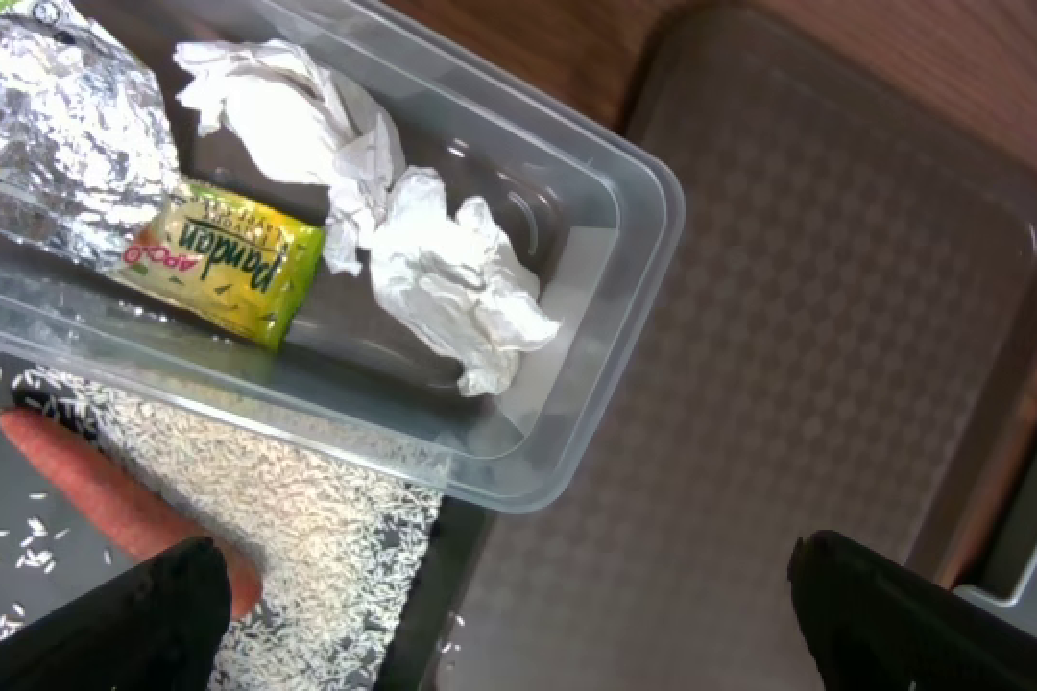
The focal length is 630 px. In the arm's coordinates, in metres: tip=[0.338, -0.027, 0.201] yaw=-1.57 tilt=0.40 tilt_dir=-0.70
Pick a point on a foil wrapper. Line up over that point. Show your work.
Foil wrapper: pixel (81, 175)
Spot straight below the gripper: (388, 351)
Error right in the image ≈ -0.118 m
Error up in the image ≈ 0.074 m
Image right, in the arm's axes = (cos(yaw), sin(yaw)) = (cos(-1.57), sin(-1.57)) = (0.001, -1.000)
Image up, in the arm's axes = (-sin(yaw), cos(yaw)) = (1.000, 0.001)
Move = error right × image right + error up × image up = -0.118 × (0.001, -1.000) + 0.074 × (1.000, 0.001) = (0.074, 0.118) m
New position = tip + move = (0.338, -0.027) + (0.074, 0.118) = (0.412, 0.091) m
Length of the move = √(0.074² + 0.118²) = 0.139 m
Lined up to begin with (within 0.02 m)? 0.139 ≥ 0.02, so no
